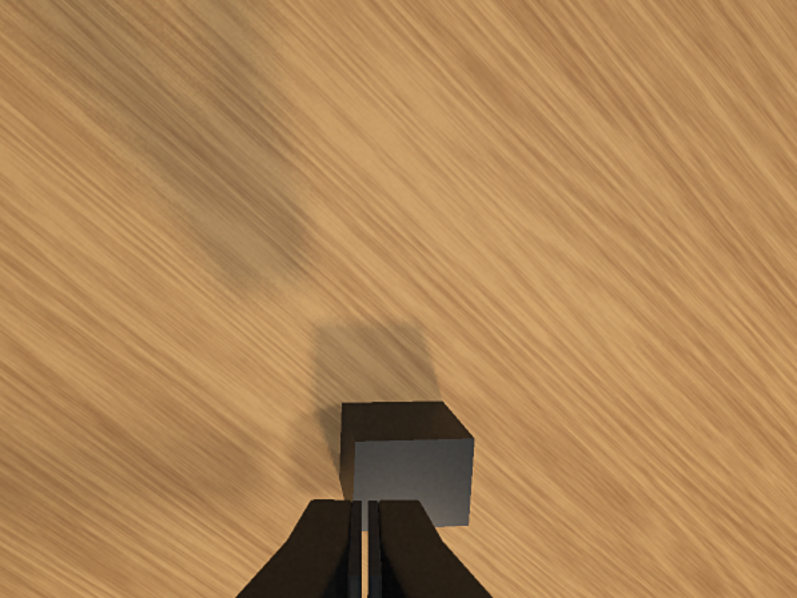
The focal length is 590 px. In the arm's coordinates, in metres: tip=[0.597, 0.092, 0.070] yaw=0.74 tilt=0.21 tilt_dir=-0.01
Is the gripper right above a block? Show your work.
Block: pixel (407, 458)
Where the gripper would land: (333, 434)
Offset right in the picture: about 0.015 m
Offset up in the picture: about 0.004 m
Picture right, in the arm's axes = (cos(yaw), sin(yaw)) = (cos(0.74), sin(0.74)) = (0.738, 0.674)
Picture up, in the arm's axes = (-sin(yaw), cos(yaw)) = (-0.674, 0.738)
Move = offset right * picture right + offset up * picture up = 0.015 * (0.738, 0.674) + 0.004 * (-0.674, 0.738) = (0.008, 0.013) m
New position = tip + move = (0.597, 0.092) + (0.008, 0.013) = (0.605, 0.105) m
Distance to move = sqrt(0.008^2 + 0.013^2) = 0.015 m
Lined up (within 0.02 m)? 0.015 < 0.02, so yes
